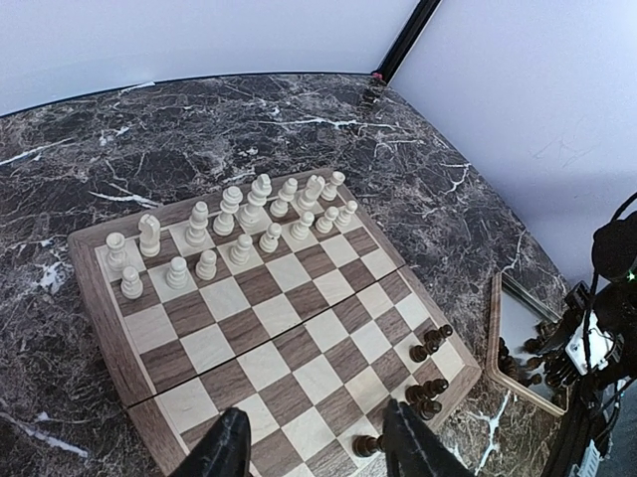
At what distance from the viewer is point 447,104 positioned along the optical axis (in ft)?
2.31

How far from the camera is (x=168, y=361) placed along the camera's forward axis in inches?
8.14

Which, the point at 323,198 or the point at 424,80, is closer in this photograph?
the point at 323,198

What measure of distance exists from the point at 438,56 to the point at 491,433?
745 mm

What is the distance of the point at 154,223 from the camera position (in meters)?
0.22

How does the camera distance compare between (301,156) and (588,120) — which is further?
(588,120)

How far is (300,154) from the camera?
428 millimetres

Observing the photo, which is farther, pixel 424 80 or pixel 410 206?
pixel 424 80

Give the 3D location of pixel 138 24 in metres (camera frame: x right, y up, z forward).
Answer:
(-0.222, 0.280, 0.343)

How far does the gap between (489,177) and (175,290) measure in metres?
0.69

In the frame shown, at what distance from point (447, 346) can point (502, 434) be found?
0.14m

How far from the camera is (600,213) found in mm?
514

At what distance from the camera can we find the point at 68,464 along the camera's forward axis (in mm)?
154

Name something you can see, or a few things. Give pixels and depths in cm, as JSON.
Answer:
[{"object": "board", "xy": [97, 318], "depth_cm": 20.1}]

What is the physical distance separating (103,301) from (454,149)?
658mm

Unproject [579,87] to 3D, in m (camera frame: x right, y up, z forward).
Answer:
(0.520, 0.294, 0.469)

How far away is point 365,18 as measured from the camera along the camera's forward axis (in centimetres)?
58.7

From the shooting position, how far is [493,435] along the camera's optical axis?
0.29 meters
